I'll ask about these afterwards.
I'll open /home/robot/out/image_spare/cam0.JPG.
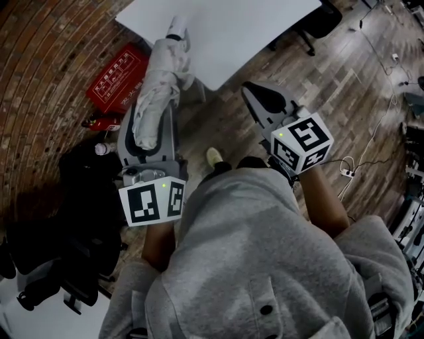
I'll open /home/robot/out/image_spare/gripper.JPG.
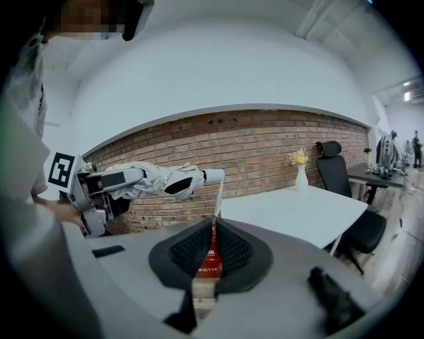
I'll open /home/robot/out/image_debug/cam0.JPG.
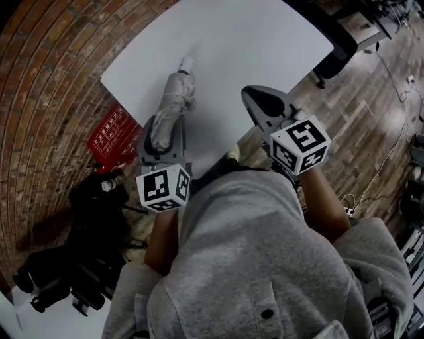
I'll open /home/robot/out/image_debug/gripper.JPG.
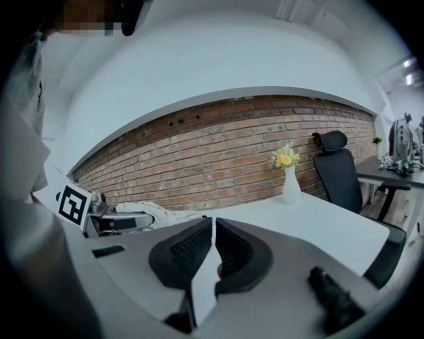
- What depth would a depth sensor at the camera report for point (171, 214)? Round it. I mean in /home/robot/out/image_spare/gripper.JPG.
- Roughly 0.83 meters.
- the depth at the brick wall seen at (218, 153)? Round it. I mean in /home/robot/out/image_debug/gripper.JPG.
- Roughly 0.62 meters.
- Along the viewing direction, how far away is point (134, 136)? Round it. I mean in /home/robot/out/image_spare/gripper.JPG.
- Roughly 0.79 meters.
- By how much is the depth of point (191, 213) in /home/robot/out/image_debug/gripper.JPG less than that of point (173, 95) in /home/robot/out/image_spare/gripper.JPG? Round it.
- 0.39 meters.
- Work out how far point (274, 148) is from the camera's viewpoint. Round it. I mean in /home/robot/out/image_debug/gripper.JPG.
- Roughly 0.59 meters.
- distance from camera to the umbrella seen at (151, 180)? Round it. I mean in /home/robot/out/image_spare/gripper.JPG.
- Roughly 0.16 meters.
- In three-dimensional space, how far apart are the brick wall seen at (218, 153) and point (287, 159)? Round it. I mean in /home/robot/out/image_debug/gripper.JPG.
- Roughly 0.38 meters.
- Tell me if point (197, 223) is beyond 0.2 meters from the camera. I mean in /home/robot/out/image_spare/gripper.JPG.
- No.
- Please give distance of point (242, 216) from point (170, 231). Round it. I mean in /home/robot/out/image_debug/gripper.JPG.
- Roughly 0.50 meters.
